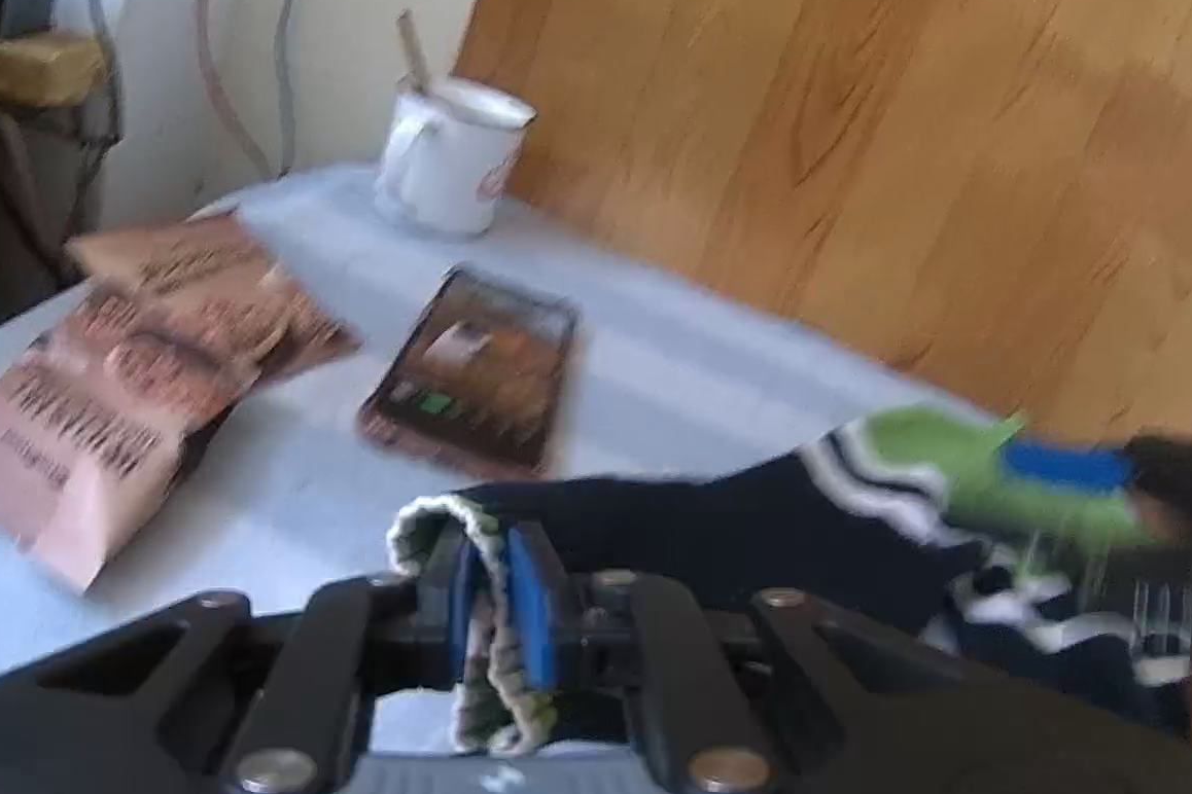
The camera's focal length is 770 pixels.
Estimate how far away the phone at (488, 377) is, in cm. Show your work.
True size ≈ 7.5 cm
Opposite edges: (401, 347), (561, 403)
Apparent size = √((561 - 401)² + (403 - 347)²) = 170 px
Depth = focal length × true size / apparent size = 770 × 7.5 / 170 = 34.0 cm
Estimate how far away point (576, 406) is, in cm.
35.5
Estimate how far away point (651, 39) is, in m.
0.506
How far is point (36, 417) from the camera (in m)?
0.222
